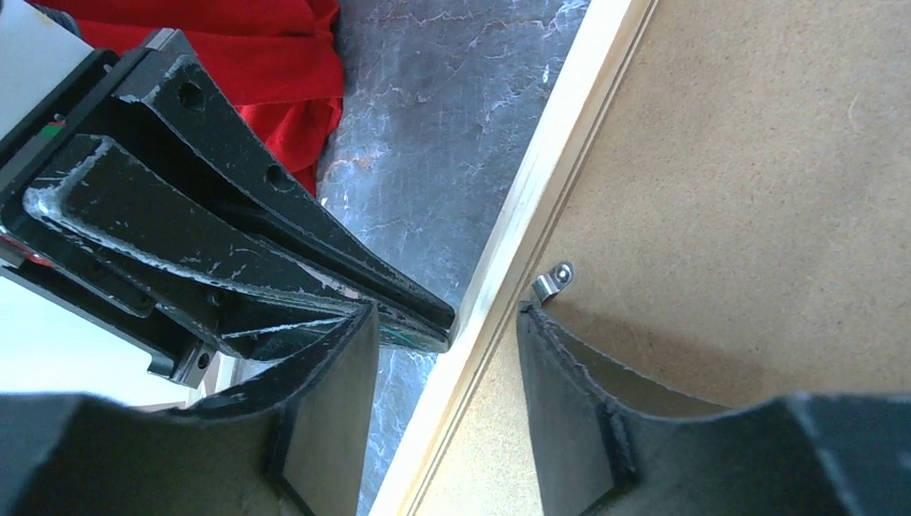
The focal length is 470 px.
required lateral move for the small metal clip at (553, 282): right
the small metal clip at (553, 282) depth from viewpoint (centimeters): 14.8
